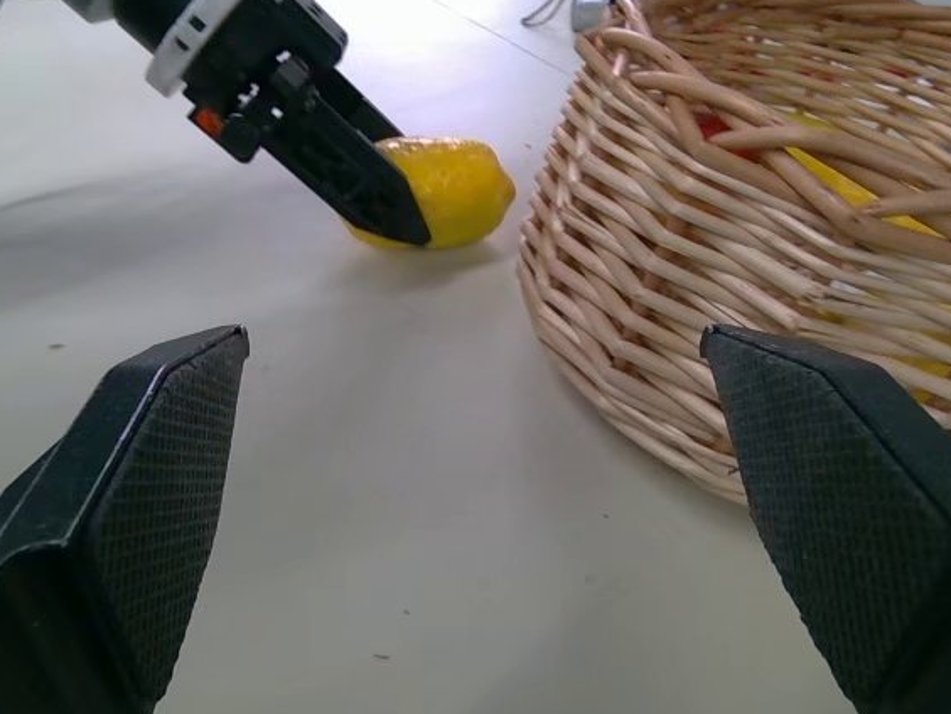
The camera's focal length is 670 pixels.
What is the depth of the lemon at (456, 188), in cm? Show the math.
True size: about 4.5 cm
Edges: (432, 139), (481, 239)
Apparent size = sqrt((481 - 432)^2 + (239 - 139)^2) = 111 px
Distance from the camera = focal length * true size / apparent size = 670 * 4.5 / 111 = 27.2 cm
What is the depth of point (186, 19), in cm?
21.4
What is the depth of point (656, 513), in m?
0.184
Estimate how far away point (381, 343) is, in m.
0.236
